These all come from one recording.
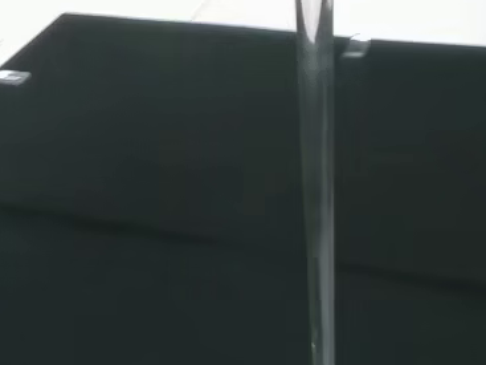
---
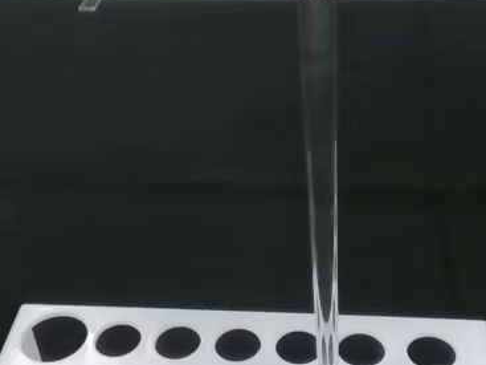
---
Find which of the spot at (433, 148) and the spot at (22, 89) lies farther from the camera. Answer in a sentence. Of the spot at (433, 148) and the spot at (22, 89), the camera is farther from the spot at (22, 89).
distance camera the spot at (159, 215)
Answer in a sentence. The spot at (159, 215) sits 60.3 cm from the camera.
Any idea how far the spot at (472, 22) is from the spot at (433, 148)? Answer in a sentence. A straight line from the spot at (472, 22) to the spot at (433, 148) would be 23.2 cm long.
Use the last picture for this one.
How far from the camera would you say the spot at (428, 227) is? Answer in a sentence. The distance between the lens and the spot at (428, 227) is 57.9 cm.
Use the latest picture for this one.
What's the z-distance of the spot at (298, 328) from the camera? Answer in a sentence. The range from the camera to the spot at (298, 328) is 38.9 cm.
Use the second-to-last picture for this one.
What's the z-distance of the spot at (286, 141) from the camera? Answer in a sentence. From the lens, the spot at (286, 141) is about 70.3 cm away.
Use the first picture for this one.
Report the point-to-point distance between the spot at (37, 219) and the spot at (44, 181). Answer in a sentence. The real-world distance between the spot at (37, 219) and the spot at (44, 181) is approximately 5.3 cm.
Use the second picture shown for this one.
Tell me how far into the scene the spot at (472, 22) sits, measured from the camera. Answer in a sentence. The spot at (472, 22) is at a depth of 82.9 cm.
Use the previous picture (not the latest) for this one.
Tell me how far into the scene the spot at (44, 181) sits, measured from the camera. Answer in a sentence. The distance from the camera to the spot at (44, 181) comes out to 68.0 cm.
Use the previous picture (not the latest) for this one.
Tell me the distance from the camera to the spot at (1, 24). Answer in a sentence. The camera is separated from the spot at (1, 24) by 271.9 cm.
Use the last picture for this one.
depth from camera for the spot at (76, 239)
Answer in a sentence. Along the camera's viewing axis, the spot at (76, 239) is 58.5 cm out.
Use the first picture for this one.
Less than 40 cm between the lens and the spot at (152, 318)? No.
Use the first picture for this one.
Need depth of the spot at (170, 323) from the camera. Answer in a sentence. The spot at (170, 323) appears at a camera distance of 53.5 cm.
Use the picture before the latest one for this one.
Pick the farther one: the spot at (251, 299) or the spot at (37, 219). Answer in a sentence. When the spot at (251, 299) and the spot at (37, 219) are compared by camera distance, the farther is the spot at (37, 219).
